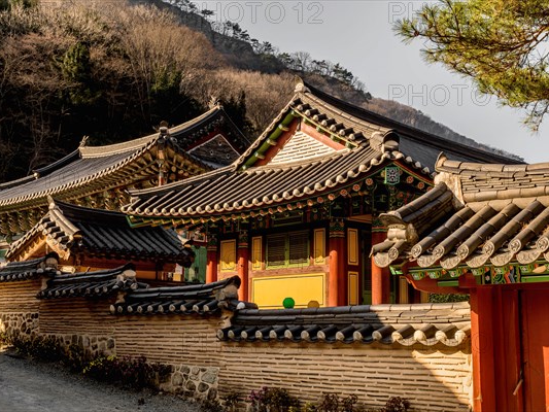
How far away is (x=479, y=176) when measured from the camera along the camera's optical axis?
7.11 meters

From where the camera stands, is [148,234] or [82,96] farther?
[82,96]

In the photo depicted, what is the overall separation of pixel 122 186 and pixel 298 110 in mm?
9993

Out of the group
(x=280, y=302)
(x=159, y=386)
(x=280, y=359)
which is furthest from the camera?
(x=280, y=302)

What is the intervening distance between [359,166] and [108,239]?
8.68 metres

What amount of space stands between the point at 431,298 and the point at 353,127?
177 inches

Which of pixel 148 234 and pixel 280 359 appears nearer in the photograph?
pixel 280 359

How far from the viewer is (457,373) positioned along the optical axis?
27.2 ft

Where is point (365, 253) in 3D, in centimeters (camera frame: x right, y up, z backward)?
(198, -105, -1410)

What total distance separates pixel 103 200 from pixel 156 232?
5.67 meters

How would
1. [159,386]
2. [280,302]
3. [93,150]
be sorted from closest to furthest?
[159,386] < [280,302] < [93,150]

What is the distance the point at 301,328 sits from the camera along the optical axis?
10214 millimetres

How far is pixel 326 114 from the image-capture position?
15.0m

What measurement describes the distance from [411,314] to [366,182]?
150 inches

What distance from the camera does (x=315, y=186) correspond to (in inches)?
488

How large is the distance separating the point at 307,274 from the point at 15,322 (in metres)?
7.73

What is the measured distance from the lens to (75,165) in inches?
1226

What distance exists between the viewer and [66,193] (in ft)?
78.2

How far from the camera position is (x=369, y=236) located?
46.7 ft

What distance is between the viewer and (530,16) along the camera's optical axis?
10.0 metres

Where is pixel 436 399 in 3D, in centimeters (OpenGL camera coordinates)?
(213, -254, -849)

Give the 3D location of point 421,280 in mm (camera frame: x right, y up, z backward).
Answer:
(1614, -818, -7065)

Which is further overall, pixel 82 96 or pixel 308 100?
pixel 82 96
